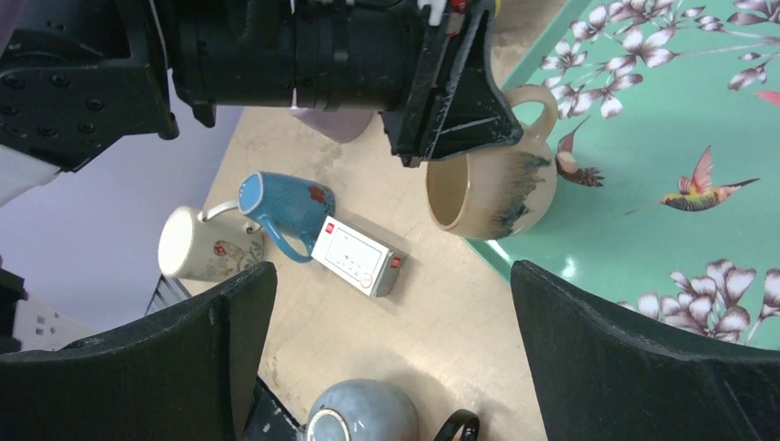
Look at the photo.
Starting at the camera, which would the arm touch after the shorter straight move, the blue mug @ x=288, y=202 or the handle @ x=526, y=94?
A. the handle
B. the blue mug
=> A.
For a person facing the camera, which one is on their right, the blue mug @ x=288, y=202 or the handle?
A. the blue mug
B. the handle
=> A.
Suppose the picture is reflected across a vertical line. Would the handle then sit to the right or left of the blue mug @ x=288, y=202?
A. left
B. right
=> A.
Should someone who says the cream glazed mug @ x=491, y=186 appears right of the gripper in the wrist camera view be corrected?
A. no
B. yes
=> A.
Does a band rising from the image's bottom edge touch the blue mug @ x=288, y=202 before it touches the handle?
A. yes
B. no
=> A.
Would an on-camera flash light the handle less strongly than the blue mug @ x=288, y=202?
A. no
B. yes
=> A.
